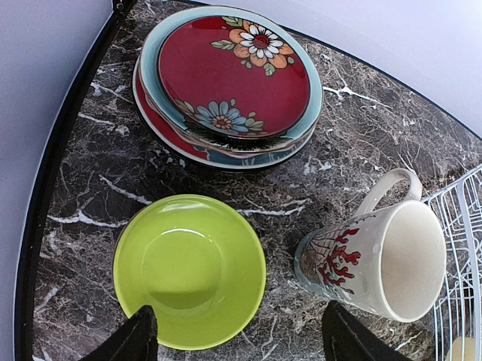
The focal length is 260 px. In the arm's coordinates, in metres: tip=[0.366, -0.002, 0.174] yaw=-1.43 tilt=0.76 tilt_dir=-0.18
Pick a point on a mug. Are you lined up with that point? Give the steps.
Mug: pixel (379, 262)
Spot straight below the gripper: (198, 286)
Offset right in the picture ≈ 0.099 m
Offset up in the picture ≈ 0.015 m
Picture right, in the arm's axes = (cos(yaw), sin(yaw)) = (cos(-1.43), sin(-1.43)) = (0.140, -0.990)
Picture up, in the arm's axes = (-sin(yaw), cos(yaw)) = (0.990, 0.140)
Move = offset right * picture right + offset up * picture up = 0.099 * (0.140, -0.990) + 0.015 * (0.990, 0.140) = (0.029, -0.096) m
Goal = tip + move = (0.366, -0.002) + (0.029, -0.096) = (0.395, -0.098) m
Distance to move = sqrt(0.029^2 + (-0.096)^2) = 0.100 m
Lined up (within 0.02 m)? 0.100 >= 0.02, so no
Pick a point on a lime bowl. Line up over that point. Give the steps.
Lime bowl: pixel (190, 261)
Spot straight below the gripper: (198, 286)
Offset right in the picture ≈ -0.008 m
Offset up in the picture ≈ 0.021 m
Picture right, in the arm's axes = (cos(yaw), sin(yaw)) = (cos(-1.43), sin(-1.43)) = (0.140, -0.990)
Picture up, in the arm's axes = (-sin(yaw), cos(yaw)) = (0.990, 0.140)
Move = offset right * picture right + offset up * picture up = -0.008 * (0.140, -0.990) + 0.021 * (0.990, 0.140) = (0.020, 0.011) m
Goal = tip + move = (0.366, -0.002) + (0.020, 0.011) = (0.386, 0.009) m
Distance to move = sqrt(0.020^2 + 0.011^2) = 0.023 m
Already lined up (within 0.02 m)? 0.023 >= 0.02, so no
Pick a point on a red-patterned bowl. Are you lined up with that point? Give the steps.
Red-patterned bowl: pixel (235, 77)
Spot straight below the gripper: (198, 286)
Offset right in the picture ≈ 0.027 m
Offset up in the picture ≈ 0.197 m
Picture right, in the arm's axes = (cos(yaw), sin(yaw)) = (cos(-1.43), sin(-1.43)) = (0.140, -0.990)
Picture up, in the arm's axes = (-sin(yaw), cos(yaw)) = (0.990, 0.140)
Move = offset right * picture right + offset up * picture up = 0.027 * (0.140, -0.990) + 0.197 * (0.990, 0.140) = (0.199, 0.001) m
Goal = tip + move = (0.366, -0.002) + (0.199, 0.001) = (0.565, -0.001) m
Distance to move = sqrt(0.199^2 + 0.001^2) = 0.199 m
Lined up (within 0.02 m)? 0.199 >= 0.02, so no
